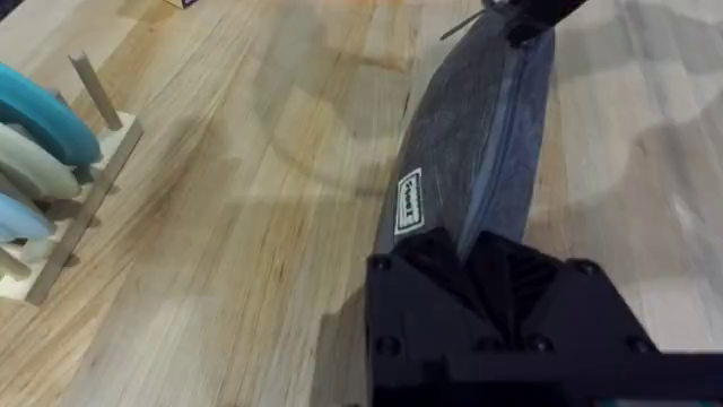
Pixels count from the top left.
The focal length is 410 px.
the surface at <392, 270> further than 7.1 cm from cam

yes

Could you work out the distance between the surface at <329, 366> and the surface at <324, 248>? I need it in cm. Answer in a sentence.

The vector from the surface at <329, 366> to the surface at <324, 248> has a length of 7.1 cm.

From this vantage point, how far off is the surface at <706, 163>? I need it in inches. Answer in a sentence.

The range from the camera to the surface at <706, 163> is 14.2 in.

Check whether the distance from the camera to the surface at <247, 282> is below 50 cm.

yes

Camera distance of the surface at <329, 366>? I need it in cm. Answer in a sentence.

In camera coordinates, the surface at <329, 366> has a depth of 22.4 cm.

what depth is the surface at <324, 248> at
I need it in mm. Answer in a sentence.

The distance between the lens and the surface at <324, 248> is 259 mm.

